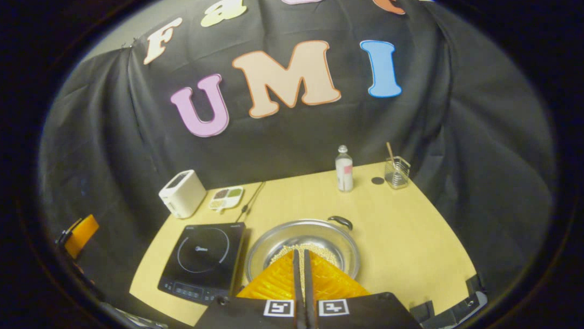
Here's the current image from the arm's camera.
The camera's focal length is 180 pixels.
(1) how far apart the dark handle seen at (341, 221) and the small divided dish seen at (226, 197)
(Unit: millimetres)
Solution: 530
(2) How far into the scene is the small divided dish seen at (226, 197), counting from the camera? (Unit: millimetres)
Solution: 748
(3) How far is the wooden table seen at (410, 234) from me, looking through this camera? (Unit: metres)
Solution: 0.375
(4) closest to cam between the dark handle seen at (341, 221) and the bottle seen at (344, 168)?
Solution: dark handle
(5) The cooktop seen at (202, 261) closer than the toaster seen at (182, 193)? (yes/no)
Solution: Yes.
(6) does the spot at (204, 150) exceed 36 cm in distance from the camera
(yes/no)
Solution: Yes.
